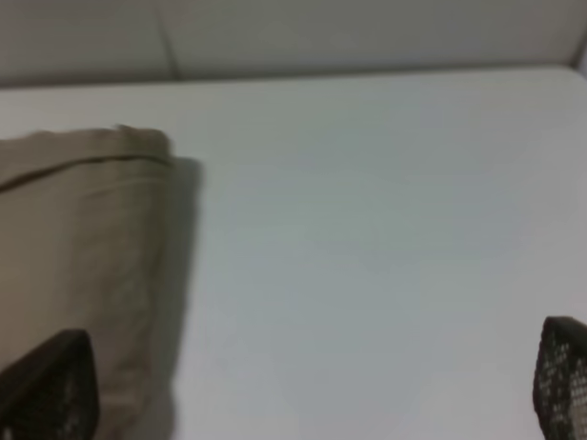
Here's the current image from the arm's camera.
| distance from camera to the jeans located at [74, 226] | 42 centimetres |
| range the jeans located at [74, 226] to the surface at [201, 348] | 13 centimetres |
| viewer distance to the surface at [488, 236] | 46 centimetres |
| less depth (the surface at [396, 76] vs the surface at [268, 380]) | The surface at [268, 380] |
| distance camera to the surface at [375, 212] | 48 centimetres |
| more distant: the surface at [456, 173] or the surface at [201, 348] | The surface at [456, 173] |
| the surface at [495, 386] distance from viewpoint | 39 centimetres |
